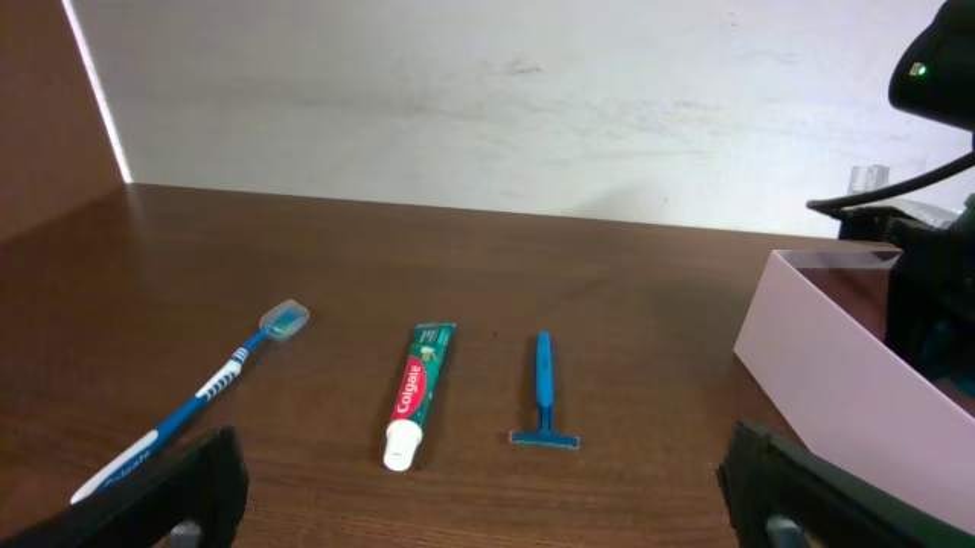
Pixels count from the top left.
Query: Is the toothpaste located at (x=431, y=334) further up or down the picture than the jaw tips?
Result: In the picture, the toothpaste located at (x=431, y=334) appears further up.
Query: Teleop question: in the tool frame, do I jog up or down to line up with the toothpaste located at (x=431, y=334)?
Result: Move the gripper down.
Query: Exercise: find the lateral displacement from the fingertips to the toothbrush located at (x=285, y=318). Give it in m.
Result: Roughly 0.16 m left.
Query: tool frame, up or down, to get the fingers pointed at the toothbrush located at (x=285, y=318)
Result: Move the gripper down.
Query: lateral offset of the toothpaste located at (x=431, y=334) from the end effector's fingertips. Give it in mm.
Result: Approximately 44 mm left.
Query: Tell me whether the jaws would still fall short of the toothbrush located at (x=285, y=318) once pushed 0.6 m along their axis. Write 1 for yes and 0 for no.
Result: 0
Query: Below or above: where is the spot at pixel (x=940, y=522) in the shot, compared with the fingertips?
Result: In the shot, the spot at pixel (x=940, y=522) is below the fingertips.
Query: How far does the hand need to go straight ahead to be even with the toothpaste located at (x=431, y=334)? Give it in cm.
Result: Estimated 26 cm.
